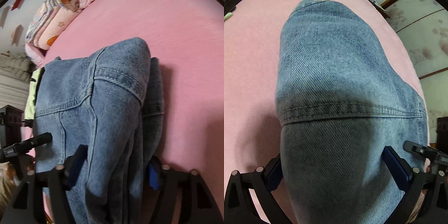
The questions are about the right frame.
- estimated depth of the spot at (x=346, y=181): 7 centimetres
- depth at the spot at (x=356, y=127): 8 centimetres
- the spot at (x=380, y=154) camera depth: 9 centimetres
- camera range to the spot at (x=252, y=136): 8 centimetres
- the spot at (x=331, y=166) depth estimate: 6 centimetres
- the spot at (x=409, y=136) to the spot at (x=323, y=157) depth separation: 10 centimetres
